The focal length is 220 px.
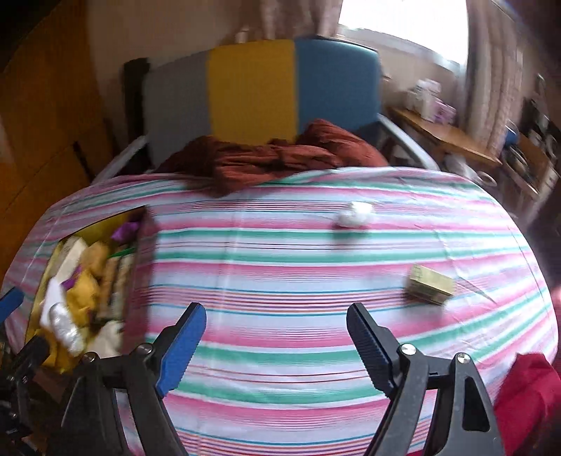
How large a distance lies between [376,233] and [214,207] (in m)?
0.280

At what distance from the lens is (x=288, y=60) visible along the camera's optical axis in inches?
25.44

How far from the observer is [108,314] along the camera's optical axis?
0.200 metres

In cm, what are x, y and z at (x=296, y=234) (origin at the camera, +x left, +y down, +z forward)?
(-3.1, -1.6, 32.4)

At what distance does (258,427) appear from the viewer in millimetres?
153

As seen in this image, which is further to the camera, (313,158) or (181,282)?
(313,158)

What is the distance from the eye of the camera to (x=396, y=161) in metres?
1.166

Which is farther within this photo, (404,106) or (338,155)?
(404,106)

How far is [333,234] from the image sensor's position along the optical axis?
1.057 feet

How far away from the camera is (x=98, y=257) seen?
0.277 metres

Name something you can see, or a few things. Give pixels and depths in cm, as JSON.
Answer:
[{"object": "small gold box", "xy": [430, 284], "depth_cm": 21.9}, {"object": "small white wad", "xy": [354, 214], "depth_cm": 31.4}, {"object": "chair", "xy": [252, 91], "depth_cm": 73.4}, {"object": "rust-red blanket", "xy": [274, 158], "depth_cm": 41.1}]

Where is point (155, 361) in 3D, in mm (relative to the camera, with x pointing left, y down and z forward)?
(46, 45, 64)

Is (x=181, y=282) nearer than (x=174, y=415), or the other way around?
(x=174, y=415)

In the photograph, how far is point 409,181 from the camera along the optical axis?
1.364 ft

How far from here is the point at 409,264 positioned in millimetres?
279

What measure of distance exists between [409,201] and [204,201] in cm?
40.5

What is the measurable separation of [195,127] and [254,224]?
78.2cm

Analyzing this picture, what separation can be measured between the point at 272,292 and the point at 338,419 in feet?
0.557
